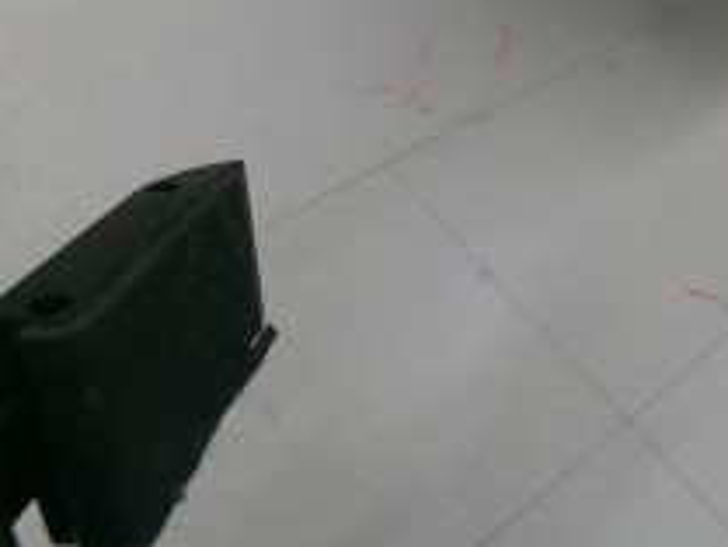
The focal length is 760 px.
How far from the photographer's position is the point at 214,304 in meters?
0.09

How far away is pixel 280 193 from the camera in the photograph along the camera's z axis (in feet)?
0.66

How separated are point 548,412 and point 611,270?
0.144ft

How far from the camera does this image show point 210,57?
229 mm

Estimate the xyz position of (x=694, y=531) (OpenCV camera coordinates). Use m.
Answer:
(0.069, 0.054, 0.148)

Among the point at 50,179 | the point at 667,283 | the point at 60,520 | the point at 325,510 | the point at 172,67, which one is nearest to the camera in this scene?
the point at 60,520

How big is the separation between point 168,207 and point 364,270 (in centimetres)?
10.1

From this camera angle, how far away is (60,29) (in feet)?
0.78

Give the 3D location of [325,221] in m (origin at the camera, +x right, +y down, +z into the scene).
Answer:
(-0.009, -0.013, 0.196)

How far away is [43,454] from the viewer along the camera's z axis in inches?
2.96

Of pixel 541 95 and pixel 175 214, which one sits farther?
pixel 541 95

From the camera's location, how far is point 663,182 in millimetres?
200

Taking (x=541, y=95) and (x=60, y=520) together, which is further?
(x=541, y=95)

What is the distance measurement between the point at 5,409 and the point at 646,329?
0.465ft

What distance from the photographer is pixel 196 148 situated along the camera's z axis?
8.28 inches

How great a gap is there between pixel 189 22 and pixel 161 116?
0.128 feet

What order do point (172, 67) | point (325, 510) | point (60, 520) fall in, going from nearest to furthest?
point (60, 520) → point (325, 510) → point (172, 67)

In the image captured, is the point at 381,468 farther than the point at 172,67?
No

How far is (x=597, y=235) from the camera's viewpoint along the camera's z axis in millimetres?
191

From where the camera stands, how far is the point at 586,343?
17.4 centimetres

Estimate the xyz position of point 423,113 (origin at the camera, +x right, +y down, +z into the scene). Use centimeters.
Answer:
(1.8, -4.6, 21.6)

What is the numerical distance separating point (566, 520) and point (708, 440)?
1.52 inches

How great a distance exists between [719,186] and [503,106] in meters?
0.07
